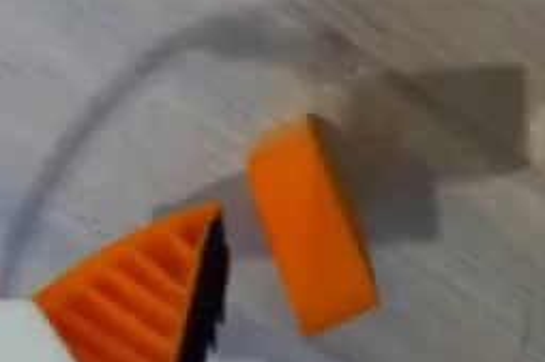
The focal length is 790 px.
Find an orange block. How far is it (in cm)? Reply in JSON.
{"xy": [301, 204], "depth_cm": 19.4}
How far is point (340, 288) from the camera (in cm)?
18.1
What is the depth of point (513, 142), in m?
0.265
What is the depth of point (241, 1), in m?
0.247
